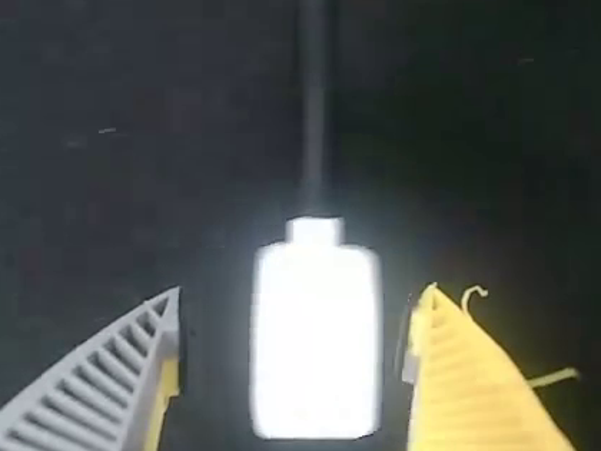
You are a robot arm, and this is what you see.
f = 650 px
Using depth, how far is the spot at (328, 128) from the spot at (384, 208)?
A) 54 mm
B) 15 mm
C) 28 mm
C) 28 mm

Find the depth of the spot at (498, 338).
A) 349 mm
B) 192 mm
B) 192 mm

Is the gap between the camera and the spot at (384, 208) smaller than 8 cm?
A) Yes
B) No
B) No

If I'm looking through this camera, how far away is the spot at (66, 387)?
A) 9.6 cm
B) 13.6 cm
A) 9.6 cm

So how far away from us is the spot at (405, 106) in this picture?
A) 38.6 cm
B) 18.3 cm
B) 18.3 cm

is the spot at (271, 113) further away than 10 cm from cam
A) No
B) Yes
B) Yes

